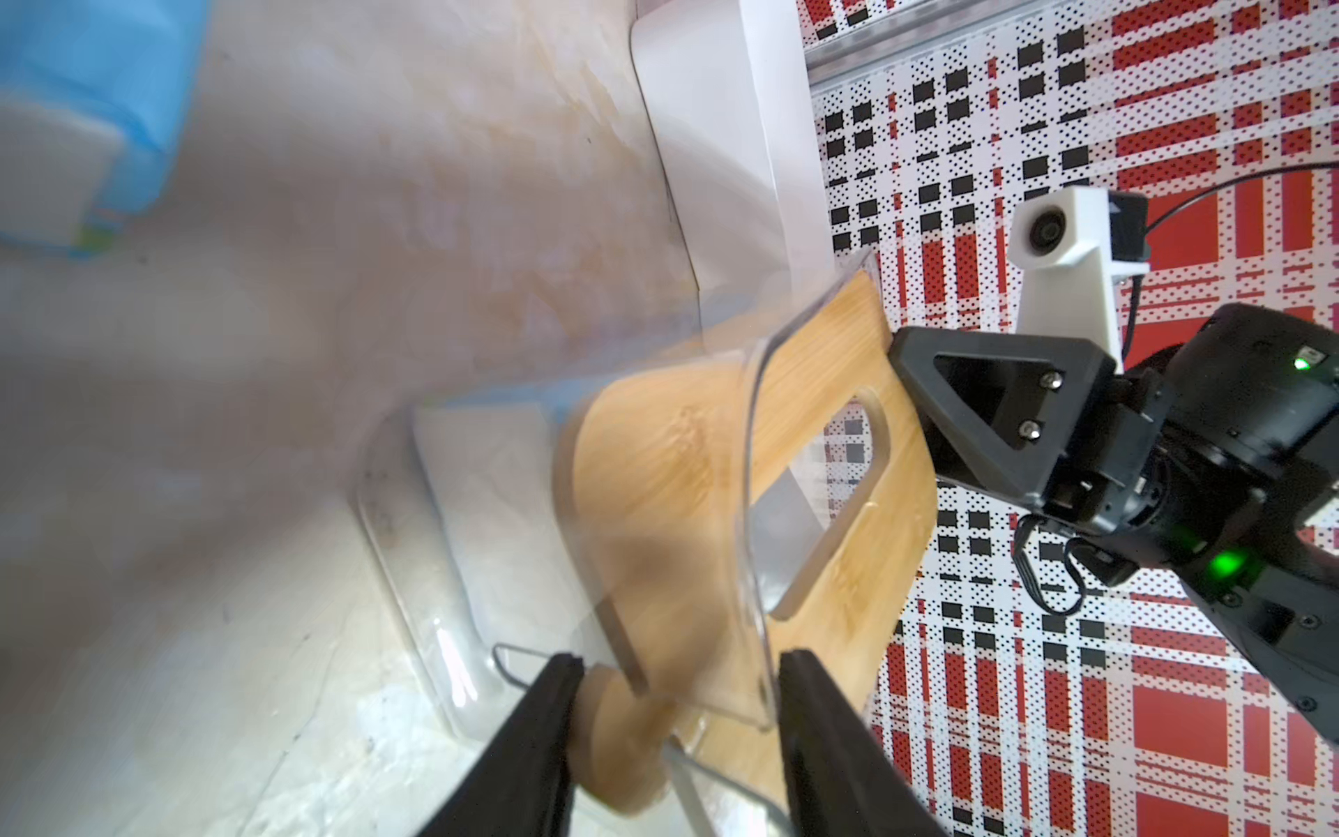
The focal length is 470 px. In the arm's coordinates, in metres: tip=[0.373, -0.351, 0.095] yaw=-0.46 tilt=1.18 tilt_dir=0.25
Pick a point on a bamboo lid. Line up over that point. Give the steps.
Bamboo lid: at (810, 362)
Spot straight below the gripper: (677, 679)
Offset right in the image ≈ 0.051 m
Offset up in the image ≈ 0.072 m
Image right, in the arm's axes = (cos(yaw), sin(yaw)) = (cos(-0.46), sin(-0.46)) = (0.896, -0.444)
Image up, in the arm's axes = (-sin(yaw), cos(yaw)) = (0.444, 0.896)
Move = offset right × image right + offset up × image up = 0.051 × (0.896, -0.444) + 0.072 × (0.444, 0.896) = (0.078, 0.042) m
Goal = tip + move = (0.373, -0.351) + (0.078, 0.042) = (0.451, -0.309) m
Distance to move = √(0.078² + 0.042²) = 0.089 m
Lined up before moving (within 0.02 m)? 0.089 ≥ 0.02, so no
